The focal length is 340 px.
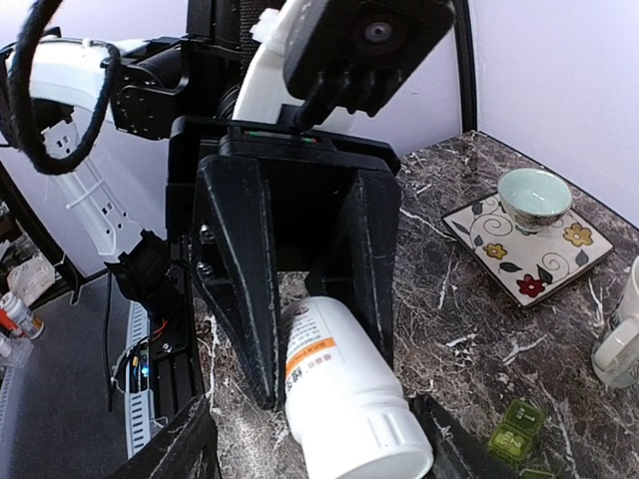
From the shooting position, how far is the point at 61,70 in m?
0.212

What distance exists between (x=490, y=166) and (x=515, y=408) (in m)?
0.491

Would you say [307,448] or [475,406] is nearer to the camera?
[307,448]

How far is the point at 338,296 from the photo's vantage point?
5.34 inches

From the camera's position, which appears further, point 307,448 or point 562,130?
point 562,130

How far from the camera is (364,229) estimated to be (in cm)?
11.8

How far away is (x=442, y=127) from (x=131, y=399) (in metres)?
0.850

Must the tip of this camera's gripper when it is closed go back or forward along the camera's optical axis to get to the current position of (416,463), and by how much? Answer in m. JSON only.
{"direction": "back", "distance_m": 0.029}

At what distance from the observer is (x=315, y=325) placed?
96mm

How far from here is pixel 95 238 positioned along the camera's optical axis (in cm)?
39.2

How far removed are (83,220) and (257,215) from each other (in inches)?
15.29

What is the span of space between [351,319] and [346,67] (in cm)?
7.5

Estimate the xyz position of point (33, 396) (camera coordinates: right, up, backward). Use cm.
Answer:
(-50.4, -28.4, -43.6)

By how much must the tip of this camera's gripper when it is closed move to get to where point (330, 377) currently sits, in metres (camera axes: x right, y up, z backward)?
(0.005, 0.018, 0.014)

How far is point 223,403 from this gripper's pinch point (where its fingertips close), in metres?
0.343

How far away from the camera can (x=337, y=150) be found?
143mm

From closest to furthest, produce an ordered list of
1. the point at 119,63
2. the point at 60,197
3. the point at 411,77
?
the point at 119,63, the point at 60,197, the point at 411,77

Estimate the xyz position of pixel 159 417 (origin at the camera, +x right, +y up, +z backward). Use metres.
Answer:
(-0.198, -0.233, -0.379)

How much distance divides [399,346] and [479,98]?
25.20 inches

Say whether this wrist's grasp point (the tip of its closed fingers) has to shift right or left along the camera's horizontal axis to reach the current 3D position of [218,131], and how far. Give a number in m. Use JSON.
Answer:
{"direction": "left", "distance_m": 0.036}

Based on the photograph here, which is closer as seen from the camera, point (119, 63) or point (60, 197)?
point (119, 63)

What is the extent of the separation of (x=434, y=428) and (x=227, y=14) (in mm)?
192

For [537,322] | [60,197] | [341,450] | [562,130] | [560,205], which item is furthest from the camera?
[60,197]

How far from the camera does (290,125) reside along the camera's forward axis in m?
0.136

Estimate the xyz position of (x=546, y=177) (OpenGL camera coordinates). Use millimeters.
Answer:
(369, 99, -440)

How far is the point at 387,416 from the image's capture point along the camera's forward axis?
69mm

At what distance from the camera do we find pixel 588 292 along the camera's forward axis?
35.0 centimetres
